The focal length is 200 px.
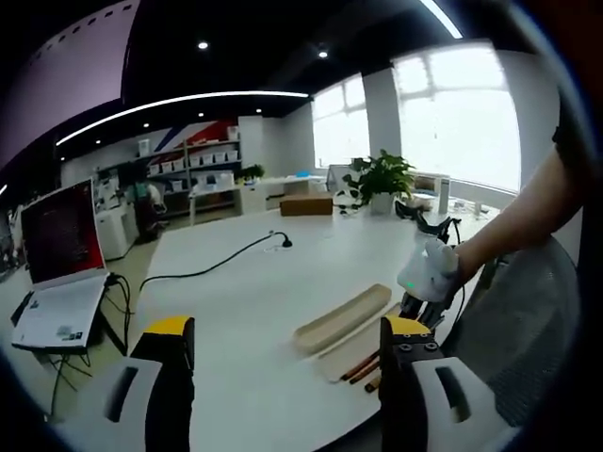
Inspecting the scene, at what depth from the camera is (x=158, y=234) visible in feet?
11.896

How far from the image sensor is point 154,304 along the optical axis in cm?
41.7

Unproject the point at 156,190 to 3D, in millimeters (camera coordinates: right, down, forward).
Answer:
(-3225, -894, 3838)

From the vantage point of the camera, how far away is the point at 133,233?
322.1 cm

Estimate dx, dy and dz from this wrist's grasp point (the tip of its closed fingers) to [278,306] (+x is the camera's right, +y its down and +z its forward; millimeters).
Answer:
(-33, 127, 307)

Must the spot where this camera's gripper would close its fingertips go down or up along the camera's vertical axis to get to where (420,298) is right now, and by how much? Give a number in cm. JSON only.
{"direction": "down", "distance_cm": 3.5}

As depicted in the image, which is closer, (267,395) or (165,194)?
(267,395)

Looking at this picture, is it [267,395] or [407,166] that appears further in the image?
[407,166]

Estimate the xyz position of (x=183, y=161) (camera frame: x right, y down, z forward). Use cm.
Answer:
(-317.1, -192.5, 486.5)

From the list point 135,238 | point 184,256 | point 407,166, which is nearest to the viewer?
point 184,256

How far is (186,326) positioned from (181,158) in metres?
6.075

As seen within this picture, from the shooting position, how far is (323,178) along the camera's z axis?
3.631 m

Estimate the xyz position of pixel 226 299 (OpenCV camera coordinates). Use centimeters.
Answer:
(-16.8, 17.8, 45.7)

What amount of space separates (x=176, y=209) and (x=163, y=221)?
3.089ft

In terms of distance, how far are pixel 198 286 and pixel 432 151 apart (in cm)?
293.4

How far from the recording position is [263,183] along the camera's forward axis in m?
3.229

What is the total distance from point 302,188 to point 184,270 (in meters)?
3.412

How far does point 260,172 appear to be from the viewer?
3.513m

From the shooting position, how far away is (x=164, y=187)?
4801mm

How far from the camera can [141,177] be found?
3.430 m

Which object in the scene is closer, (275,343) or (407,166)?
(275,343)

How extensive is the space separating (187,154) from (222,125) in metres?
1.371

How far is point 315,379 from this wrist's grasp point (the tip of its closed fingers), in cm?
22.5

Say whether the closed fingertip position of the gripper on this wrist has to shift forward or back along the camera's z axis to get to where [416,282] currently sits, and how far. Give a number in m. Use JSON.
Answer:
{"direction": "forward", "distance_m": 0.077}

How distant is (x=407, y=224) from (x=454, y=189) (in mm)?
1876

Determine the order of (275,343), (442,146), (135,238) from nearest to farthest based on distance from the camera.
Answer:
(275,343) → (442,146) → (135,238)

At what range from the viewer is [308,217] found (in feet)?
3.580
